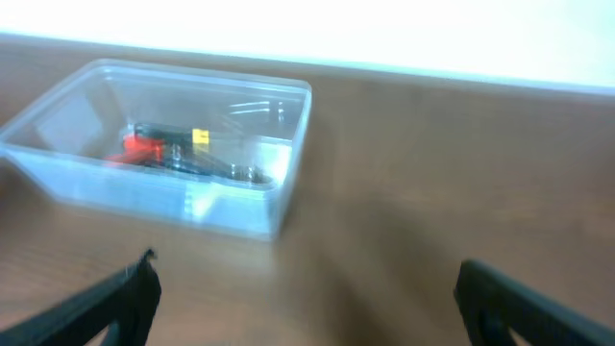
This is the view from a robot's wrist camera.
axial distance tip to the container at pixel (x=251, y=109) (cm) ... 35.2
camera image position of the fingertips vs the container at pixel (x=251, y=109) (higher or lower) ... lower
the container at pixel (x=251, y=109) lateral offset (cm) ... left 7.6
